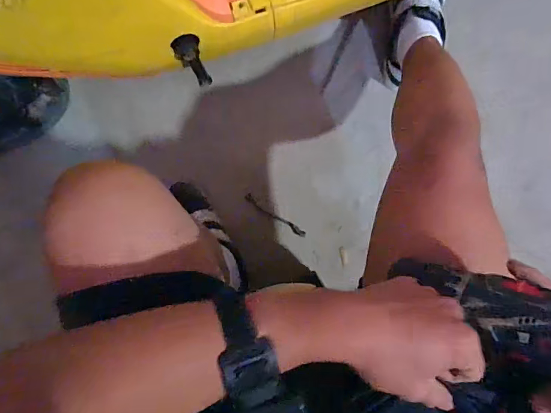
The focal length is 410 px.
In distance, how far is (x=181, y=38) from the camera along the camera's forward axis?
56.4cm

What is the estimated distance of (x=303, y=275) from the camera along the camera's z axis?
31.79 inches

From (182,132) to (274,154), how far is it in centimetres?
19.1

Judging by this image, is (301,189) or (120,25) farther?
(301,189)

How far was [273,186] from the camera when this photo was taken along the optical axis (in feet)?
2.776

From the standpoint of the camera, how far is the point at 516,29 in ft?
3.001

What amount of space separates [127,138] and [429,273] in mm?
685

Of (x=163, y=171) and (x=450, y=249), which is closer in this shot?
(x=450, y=249)

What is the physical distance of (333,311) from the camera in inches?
11.45

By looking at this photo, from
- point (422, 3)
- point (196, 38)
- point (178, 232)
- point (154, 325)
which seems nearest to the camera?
point (154, 325)

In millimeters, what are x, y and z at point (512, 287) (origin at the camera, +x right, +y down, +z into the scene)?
(179, 61, 310)

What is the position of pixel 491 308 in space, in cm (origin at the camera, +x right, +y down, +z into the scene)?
(16.3, 7.7, 31.1)

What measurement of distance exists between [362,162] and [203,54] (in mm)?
384

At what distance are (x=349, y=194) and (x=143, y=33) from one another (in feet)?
1.563

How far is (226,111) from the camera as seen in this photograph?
2.766 ft

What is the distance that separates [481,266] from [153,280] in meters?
0.301

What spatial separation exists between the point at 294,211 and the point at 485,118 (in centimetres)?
53.3

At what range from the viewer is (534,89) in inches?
36.02

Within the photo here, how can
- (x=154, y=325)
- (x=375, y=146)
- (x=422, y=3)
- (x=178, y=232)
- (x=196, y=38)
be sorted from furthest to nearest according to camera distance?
(x=375, y=146)
(x=422, y=3)
(x=196, y=38)
(x=178, y=232)
(x=154, y=325)

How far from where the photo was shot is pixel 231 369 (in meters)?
0.262

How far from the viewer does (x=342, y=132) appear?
33.27 inches

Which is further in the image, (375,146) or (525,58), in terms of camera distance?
(525,58)

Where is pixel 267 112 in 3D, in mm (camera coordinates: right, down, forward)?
(-18, -193, 855)
